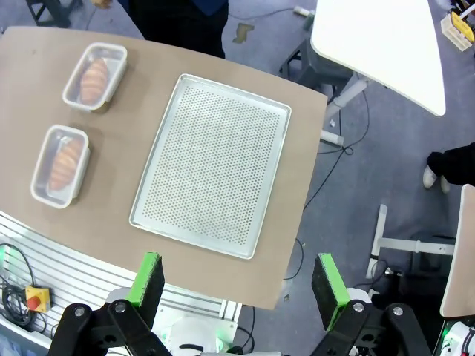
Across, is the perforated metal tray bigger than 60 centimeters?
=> no
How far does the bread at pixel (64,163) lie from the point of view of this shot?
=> 59.3 centimeters
